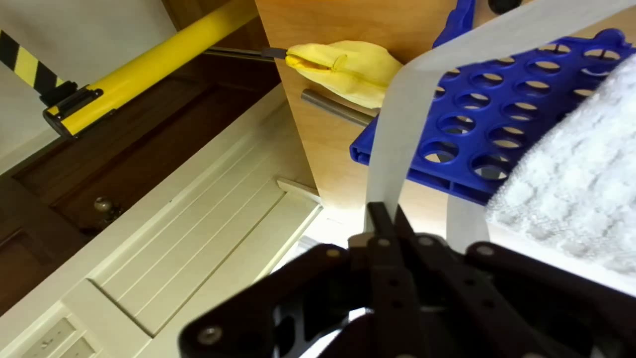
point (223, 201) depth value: 109.5 cm
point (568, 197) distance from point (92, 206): 140.9 cm
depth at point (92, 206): 126.0 cm
